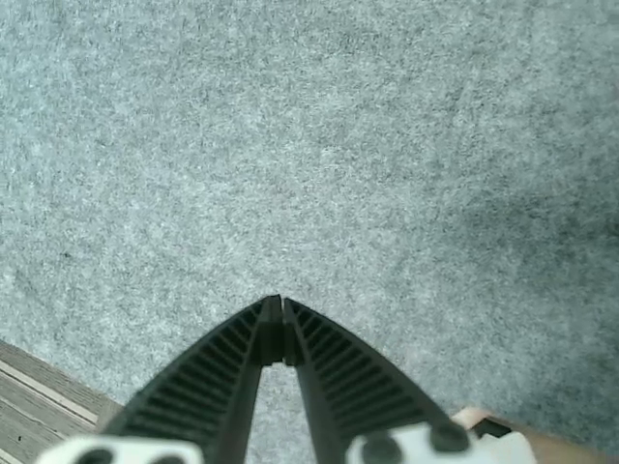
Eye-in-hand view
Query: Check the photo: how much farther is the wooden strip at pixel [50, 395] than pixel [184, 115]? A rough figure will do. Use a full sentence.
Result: Subtracting the depth of pixel [184, 115] from that of the wooden strip at pixel [50, 395] gives 879 millimeters.
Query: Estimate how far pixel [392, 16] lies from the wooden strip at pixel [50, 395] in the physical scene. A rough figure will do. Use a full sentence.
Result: The straight-line distance between the wooden strip at pixel [50, 395] and pixel [392, 16] is 1289 millimeters.
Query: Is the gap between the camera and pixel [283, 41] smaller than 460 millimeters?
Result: Yes
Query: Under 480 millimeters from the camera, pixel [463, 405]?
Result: Yes
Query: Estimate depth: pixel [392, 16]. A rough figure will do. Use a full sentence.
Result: The distance from the camera to pixel [392, 16] is 235 millimeters.
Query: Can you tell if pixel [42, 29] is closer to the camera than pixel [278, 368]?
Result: No
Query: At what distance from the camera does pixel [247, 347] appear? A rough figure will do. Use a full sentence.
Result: Relative to the camera, pixel [247, 347] sits at a depth of 106 millimeters.
